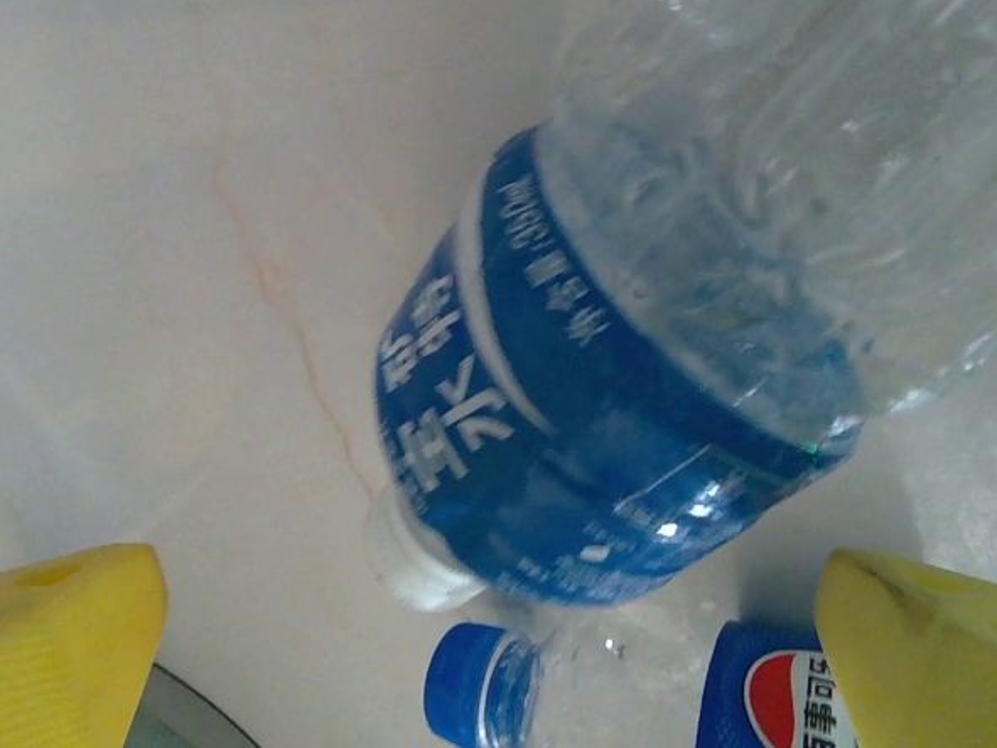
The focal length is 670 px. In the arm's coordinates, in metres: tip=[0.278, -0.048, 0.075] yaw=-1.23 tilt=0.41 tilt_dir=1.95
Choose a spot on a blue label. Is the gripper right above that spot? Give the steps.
Blue label: pixel (574, 468)
Going straight down, the gripper lands at: (492, 579)
Error right in the image ≈ 0.012 m
Error up in the image ≈ 0.024 m
Image right, in the arm's axes = (cos(yaw), sin(yaw)) = (cos(-1.23), sin(-1.23)) = (0.334, -0.942)
Image up, in the arm's axes = (-sin(yaw), cos(yaw)) = (0.942, 0.334)
Move = error right × image right + error up × image up = 0.012 × (0.334, -0.942) + 0.024 × (0.942, 0.334) = (0.027, -0.003) m
Target = tip + move = (0.278, -0.048) + (0.027, -0.003) = (0.305, -0.051) m
Length of the move = √(0.027² + (-0.003)²) = 0.027 m
Lined up (within 0.02 m)? 0.027 ≥ 0.02, so no
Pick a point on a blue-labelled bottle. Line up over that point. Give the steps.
Blue-labelled bottle: pixel (832, 220)
Going straight down, the gripper lands at: (492, 579)
Error right in the image ≈ 0.037 m
Error up in the image ≈ 0.040 m
Image right, in the arm's axes = (cos(yaw), sin(yaw)) = (cos(-1.23), sin(-1.23)) = (0.334, -0.942)
Image up, in the arm's axes = (-sin(yaw), cos(yaw)) = (0.942, 0.334)
Move = error right × image right + error up × image up = 0.037 × (0.334, -0.942) + 0.040 × (0.942, 0.334) = (0.050, -0.021) m
Target = tip + move = (0.278, -0.048) + (0.050, -0.021) = (0.328, -0.069) m
Length of the move = √(0.050² + (-0.021)²) = 0.054 m
Already lined up (within 0.02 m)? 0.054 ≥ 0.02, so no
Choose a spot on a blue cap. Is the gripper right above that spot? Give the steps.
Blue cap: pixel (458, 672)
Going straight down, the gripper lands at: (492, 579)
Error right in the image ≈ -0.023 m
Error up in the image ≈ -0.078 m
Image right, in the arm's axes = (cos(yaw), sin(yaw)) = (cos(-1.23), sin(-1.23)) = (0.334, -0.942)
Image up, in the arm's axes = (-sin(yaw), cos(yaw)) = (0.942, 0.334)
Move = error right × image right + error up × image up = -0.023 × (0.334, -0.942) + (-0.078) × (0.942, 0.334) = (-0.081, -0.004) m
Target = tip + move = (0.278, -0.048) + (-0.081, -0.004) = (0.197, -0.052) m
Length of the move = √((-0.081)² + (-0.004)²) = 0.081 m
Lined up (within 0.02 m)? 0.081 ≥ 0.02, so no
